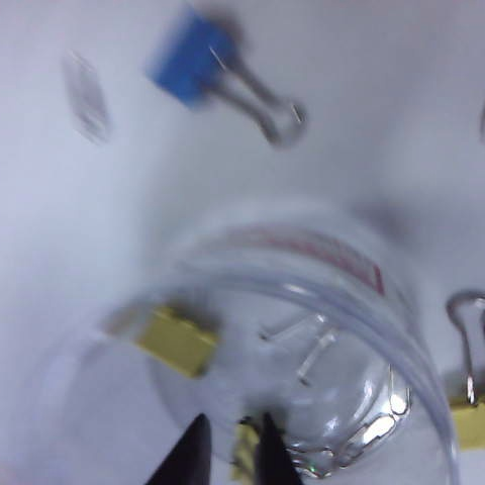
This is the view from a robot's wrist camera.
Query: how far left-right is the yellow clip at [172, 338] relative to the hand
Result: Centering the tool tip on the yellow clip at [172, 338] calls for a sideways translation of 30mm to the left.
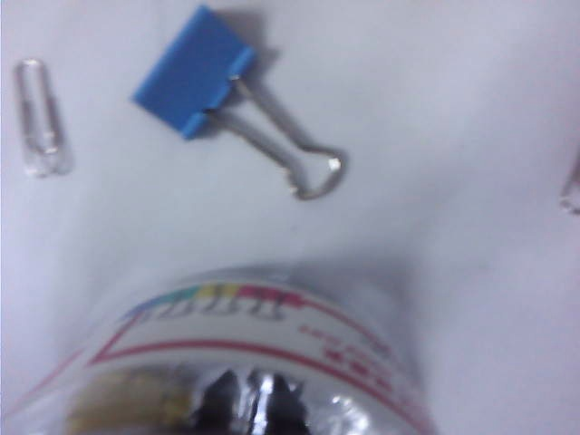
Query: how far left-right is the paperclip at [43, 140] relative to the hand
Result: Centering the tool tip on the paperclip at [43, 140] calls for a sideways translation of 54mm to the left.
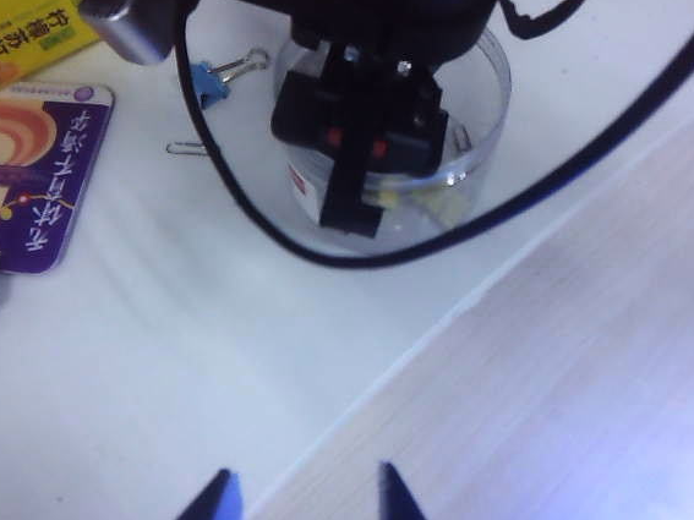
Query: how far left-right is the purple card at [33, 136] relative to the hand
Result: Centering the tool tip on the purple card at [33, 136] calls for a sideways translation of 163mm to the left.
